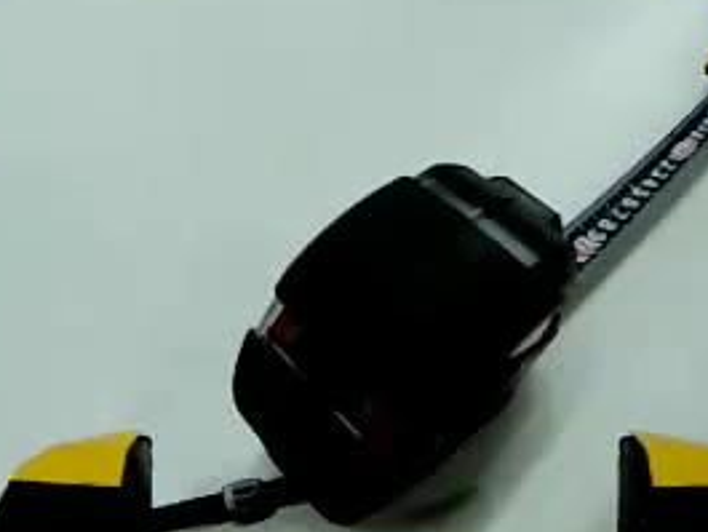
* **depth to the spot at (94, 279) (cm):** 19.0
* **Euclidean the spot at (645, 340)–the spot at (94, 279) (cm):** 20.2
* **more distant of the spot at (431, 140) / the spot at (535, 442):** spot at (431, 140)
* **the spot at (629, 367) depth estimate (cm):** 18.2
* **the spot at (645, 340) depth value (cm):** 18.9
* **the spot at (38, 132) camera depth (cm):** 23.2
